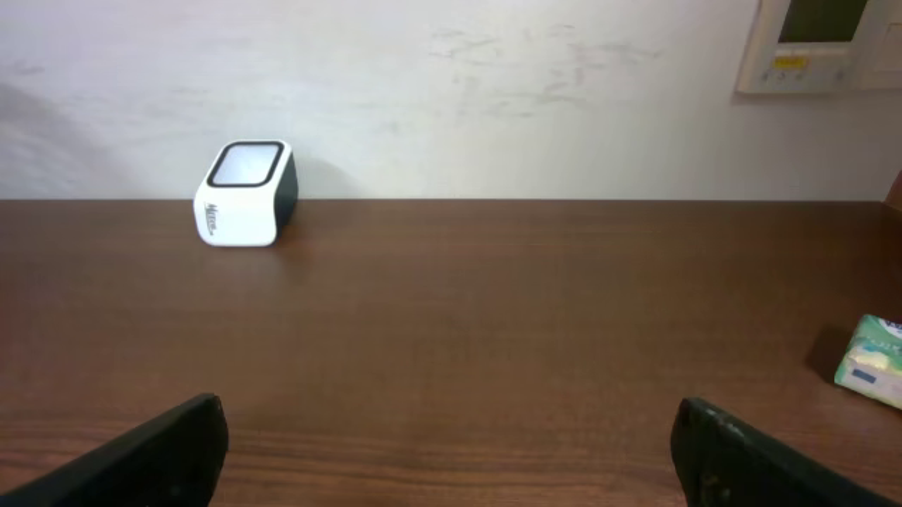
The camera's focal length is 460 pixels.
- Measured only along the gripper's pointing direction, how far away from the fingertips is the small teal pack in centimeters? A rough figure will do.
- Roughly 18 centimeters.
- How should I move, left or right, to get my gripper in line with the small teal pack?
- Right.
